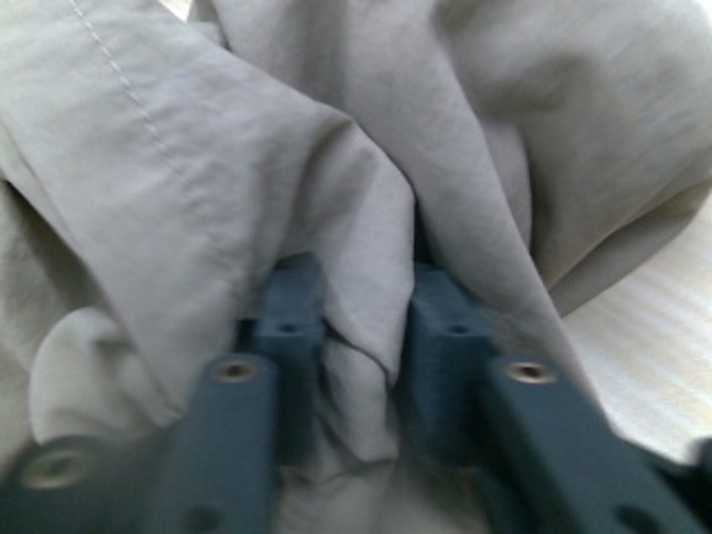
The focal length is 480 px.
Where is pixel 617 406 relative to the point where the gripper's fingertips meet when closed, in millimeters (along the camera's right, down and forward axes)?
(62, 24, 5)

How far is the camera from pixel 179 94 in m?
0.085

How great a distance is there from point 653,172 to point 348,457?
0.263 feet

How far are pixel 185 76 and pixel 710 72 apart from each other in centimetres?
9.8

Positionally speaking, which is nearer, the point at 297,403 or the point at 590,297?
the point at 297,403

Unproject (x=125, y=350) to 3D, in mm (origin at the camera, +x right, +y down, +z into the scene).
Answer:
(-47, 17, 94)

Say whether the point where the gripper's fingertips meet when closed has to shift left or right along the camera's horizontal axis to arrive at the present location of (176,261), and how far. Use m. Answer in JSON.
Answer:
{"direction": "left", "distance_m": 0.030}

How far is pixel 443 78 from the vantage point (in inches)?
3.47

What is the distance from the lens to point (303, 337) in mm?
72

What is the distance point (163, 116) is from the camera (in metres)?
0.084

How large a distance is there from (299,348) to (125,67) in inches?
2.38

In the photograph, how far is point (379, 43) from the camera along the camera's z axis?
0.090 m

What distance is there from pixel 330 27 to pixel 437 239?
4.6cm

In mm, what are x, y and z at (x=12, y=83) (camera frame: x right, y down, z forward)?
(-64, -34, 84)

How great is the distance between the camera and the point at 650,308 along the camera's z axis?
131 mm

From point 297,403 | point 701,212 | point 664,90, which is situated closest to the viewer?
point 297,403

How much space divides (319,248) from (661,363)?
0.292 ft

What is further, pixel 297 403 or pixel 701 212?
pixel 701 212

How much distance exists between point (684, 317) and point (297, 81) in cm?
11.1

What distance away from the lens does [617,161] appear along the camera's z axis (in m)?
0.098

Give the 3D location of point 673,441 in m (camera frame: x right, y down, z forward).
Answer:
(0.069, 0.038, 0.112)

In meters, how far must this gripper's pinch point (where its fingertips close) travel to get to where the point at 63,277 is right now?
0.079

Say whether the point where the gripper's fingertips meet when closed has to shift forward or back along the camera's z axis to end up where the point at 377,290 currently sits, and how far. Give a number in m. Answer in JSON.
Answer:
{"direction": "back", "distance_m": 0.025}

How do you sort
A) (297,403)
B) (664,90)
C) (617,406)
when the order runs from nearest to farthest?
(297,403), (664,90), (617,406)

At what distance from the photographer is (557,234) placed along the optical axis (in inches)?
4.14

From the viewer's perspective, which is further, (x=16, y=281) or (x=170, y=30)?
(x=16, y=281)

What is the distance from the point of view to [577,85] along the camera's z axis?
93mm
